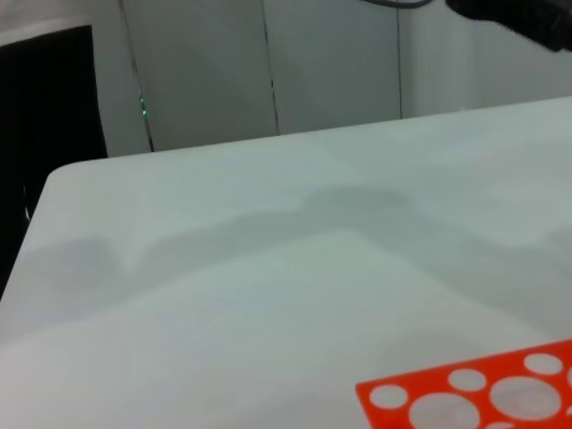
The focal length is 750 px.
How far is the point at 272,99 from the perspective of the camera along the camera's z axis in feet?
5.503

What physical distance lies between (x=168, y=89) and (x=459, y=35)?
643mm

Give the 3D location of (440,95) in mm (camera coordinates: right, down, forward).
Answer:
(297, -229, 1440)

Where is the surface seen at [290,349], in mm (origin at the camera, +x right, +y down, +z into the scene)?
(3, 86, 478)

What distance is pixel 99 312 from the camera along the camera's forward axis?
1.747ft

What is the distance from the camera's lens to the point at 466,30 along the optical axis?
4.160ft

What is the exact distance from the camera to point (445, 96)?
141.9 centimetres

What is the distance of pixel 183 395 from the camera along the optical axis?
1.465 ft

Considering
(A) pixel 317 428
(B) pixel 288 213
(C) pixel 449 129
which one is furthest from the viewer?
(C) pixel 449 129

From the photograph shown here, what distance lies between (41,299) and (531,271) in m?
0.352

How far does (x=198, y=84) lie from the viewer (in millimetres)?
1639

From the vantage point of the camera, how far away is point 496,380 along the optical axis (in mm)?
332

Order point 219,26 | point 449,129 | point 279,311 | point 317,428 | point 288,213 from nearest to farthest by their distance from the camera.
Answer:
point 317,428, point 279,311, point 288,213, point 449,129, point 219,26

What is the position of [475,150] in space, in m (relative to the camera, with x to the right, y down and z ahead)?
(0.187, -0.064, 0.739)

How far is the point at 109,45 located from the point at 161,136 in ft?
0.726

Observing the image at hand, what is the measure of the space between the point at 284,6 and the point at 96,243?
107.8 cm

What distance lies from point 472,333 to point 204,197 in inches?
11.72

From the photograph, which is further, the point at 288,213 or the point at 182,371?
the point at 288,213

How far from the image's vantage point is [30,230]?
65.4 centimetres

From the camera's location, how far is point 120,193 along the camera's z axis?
704mm

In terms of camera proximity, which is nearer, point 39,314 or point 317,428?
point 317,428

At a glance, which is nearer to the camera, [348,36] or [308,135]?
[308,135]

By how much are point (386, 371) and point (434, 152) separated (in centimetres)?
33.9
